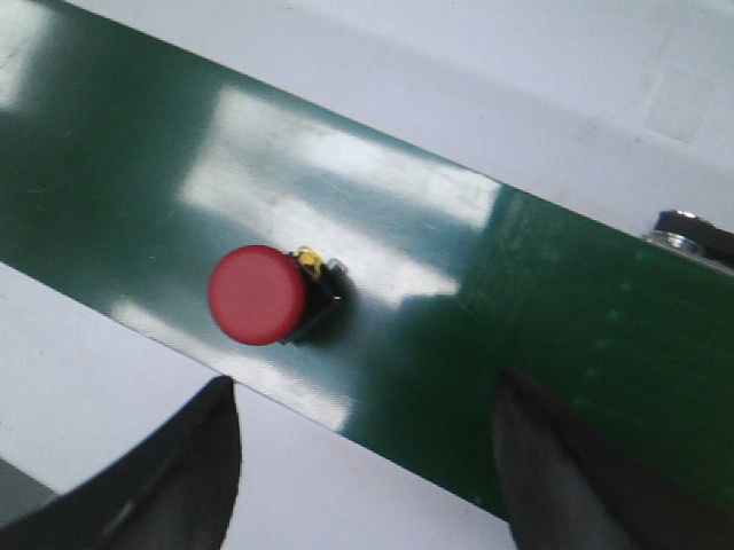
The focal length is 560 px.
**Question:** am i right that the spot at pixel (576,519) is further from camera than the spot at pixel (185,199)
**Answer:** No.

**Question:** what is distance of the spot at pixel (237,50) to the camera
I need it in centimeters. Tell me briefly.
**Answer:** Approximately 37.6 cm.

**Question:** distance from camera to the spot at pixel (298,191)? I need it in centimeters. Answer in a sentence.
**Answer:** I'd estimate 28.9 cm.

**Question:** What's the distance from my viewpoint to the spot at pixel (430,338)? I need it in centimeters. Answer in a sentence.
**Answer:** The spot at pixel (430,338) sits about 27.5 cm away.

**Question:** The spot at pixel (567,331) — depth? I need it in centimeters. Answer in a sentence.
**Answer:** It's roughly 26.7 cm from the lens.

